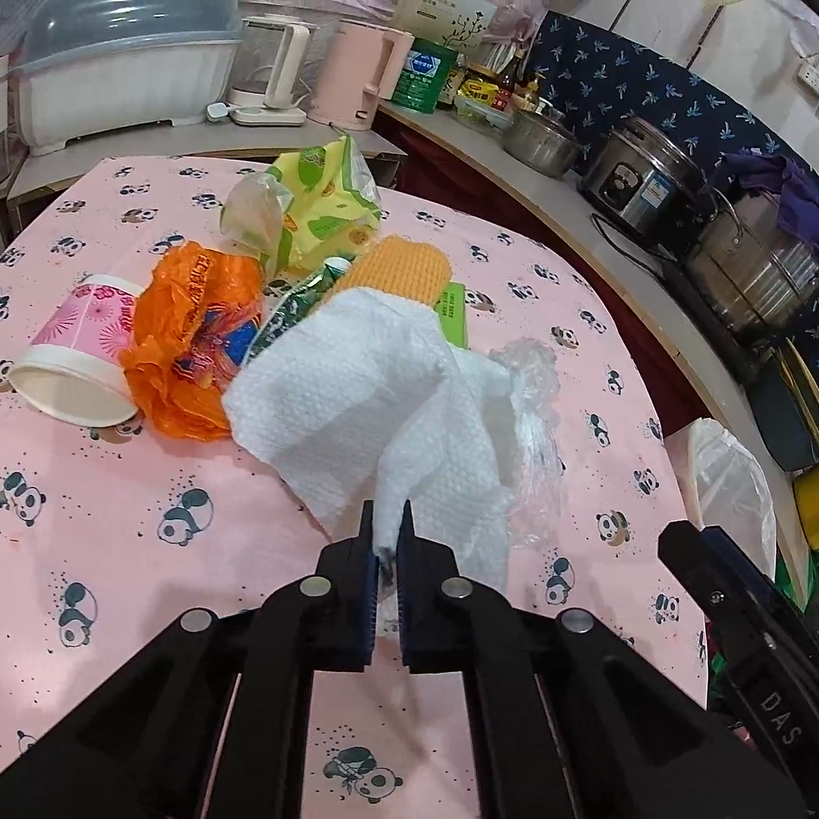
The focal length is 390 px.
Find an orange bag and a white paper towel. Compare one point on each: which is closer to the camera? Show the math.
Orange bag: at (197, 312), depth ~ 21.0 cm
White paper towel: at (362, 403), depth ~ 17.2 cm
Comparison: 17.2 < 21.0
Closer: white paper towel
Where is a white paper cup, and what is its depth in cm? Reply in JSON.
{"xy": [68, 372], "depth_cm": 14.1}
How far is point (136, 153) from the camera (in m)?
0.382
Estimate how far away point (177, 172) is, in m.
0.339
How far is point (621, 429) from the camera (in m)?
0.313
